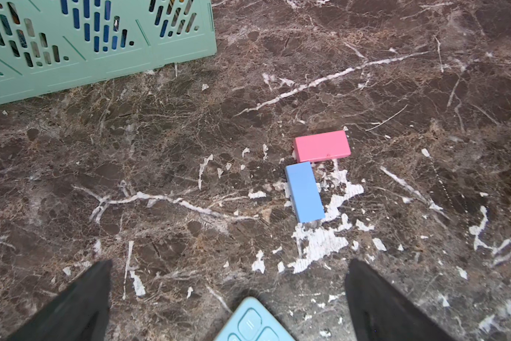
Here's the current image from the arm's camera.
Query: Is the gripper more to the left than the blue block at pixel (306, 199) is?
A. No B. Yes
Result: B
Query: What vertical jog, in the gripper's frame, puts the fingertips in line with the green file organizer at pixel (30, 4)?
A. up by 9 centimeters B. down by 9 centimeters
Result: A
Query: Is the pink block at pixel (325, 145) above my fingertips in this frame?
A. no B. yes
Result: B
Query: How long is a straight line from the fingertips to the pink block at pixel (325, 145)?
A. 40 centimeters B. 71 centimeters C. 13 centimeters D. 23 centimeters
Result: D
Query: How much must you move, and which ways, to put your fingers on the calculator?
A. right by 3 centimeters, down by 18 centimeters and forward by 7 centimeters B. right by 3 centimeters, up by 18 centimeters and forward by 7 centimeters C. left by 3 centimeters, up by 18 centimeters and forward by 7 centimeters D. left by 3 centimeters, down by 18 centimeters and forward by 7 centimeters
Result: A
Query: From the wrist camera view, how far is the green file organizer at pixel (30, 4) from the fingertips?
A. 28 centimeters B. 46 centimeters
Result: A
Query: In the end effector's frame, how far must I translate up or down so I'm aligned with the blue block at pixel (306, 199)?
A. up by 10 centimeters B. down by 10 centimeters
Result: B
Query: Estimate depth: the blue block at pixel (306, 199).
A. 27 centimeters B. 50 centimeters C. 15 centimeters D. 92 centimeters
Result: A
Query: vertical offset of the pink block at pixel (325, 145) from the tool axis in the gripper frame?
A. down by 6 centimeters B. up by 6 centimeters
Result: A
